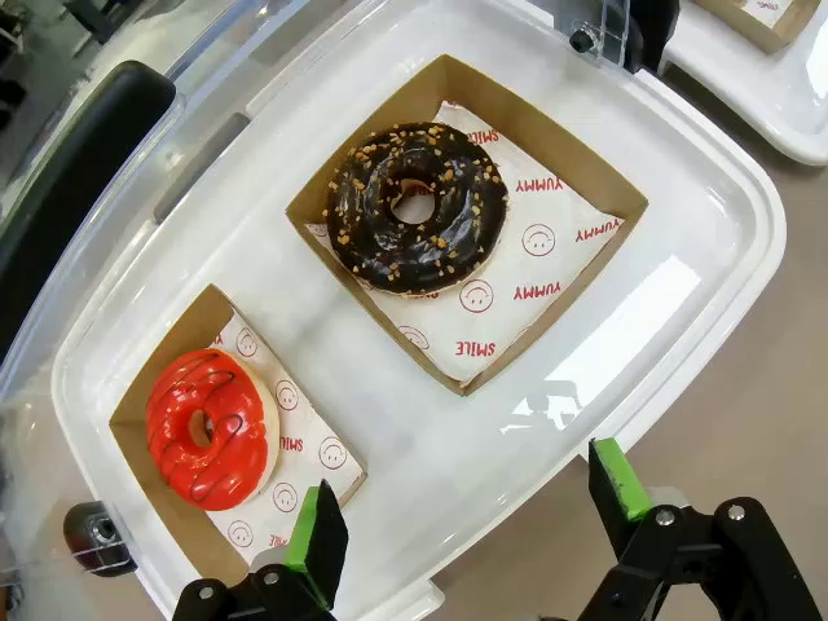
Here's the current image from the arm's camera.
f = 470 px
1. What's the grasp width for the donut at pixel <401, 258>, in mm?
92 mm
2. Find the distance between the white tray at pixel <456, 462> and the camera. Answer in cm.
23.4 cm
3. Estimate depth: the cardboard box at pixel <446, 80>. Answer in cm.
25.1 cm
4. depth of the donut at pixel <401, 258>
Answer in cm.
22.4 cm
